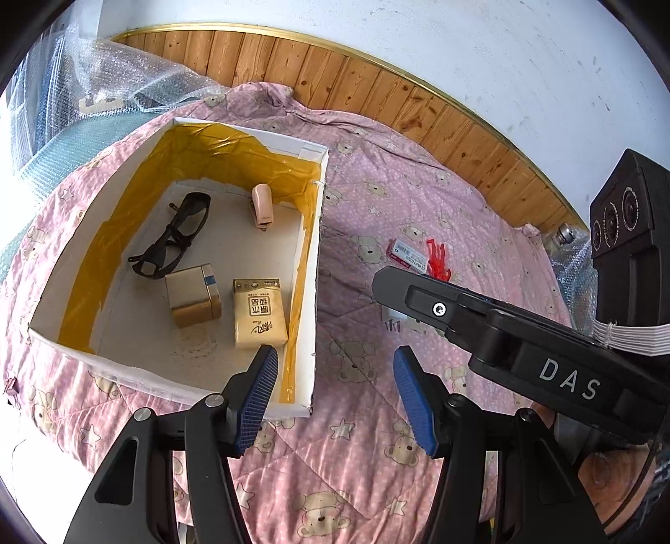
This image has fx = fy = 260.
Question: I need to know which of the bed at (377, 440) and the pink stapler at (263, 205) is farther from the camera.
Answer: pink stapler

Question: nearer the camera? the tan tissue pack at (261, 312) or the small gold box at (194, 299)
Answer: small gold box

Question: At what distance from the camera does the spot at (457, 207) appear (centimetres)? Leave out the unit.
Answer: 60.2

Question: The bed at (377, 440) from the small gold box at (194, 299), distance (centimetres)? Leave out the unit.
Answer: 24.5

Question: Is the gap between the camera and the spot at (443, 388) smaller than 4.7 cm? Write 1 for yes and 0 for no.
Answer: 0

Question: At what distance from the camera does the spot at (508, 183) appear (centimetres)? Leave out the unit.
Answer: 61.5

